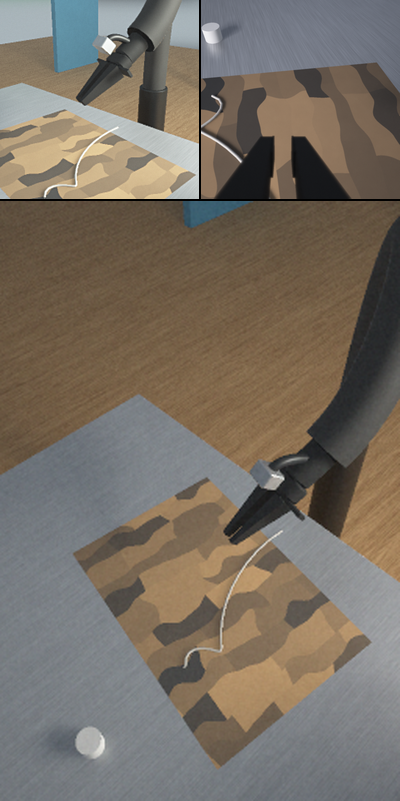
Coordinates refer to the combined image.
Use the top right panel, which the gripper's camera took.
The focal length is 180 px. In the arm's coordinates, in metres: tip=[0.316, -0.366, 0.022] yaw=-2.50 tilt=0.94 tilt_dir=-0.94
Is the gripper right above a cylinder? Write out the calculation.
Cylinder: pixel (212, 33)
Going straight down, the gripper lands at: (281, 193)
Offset right in the image ≈ -0.131 m
Offset up in the image ≈ 0.265 m
Image right, in the arm's axes = (cos(yaw), sin(yaw)) = (cos(-2.50), sin(-2.50)) = (-0.801, -0.598)
Image up, in the arm's axes = (-sin(yaw), cos(yaw)) = (0.598, -0.801)
Move = offset right * image right + offset up * image up = -0.131 * (-0.801, -0.598) + 0.265 * (0.598, -0.801) = (0.263, -0.134) m
Target = tip + move = (0.316, -0.366) + (0.263, -0.134) = (0.579, -0.500) m
Distance to move = sqrt(0.263^2 + (-0.134)^2) = 0.295 m
Lined up (within 0.02 m)? 0.295 >= 0.02, so no
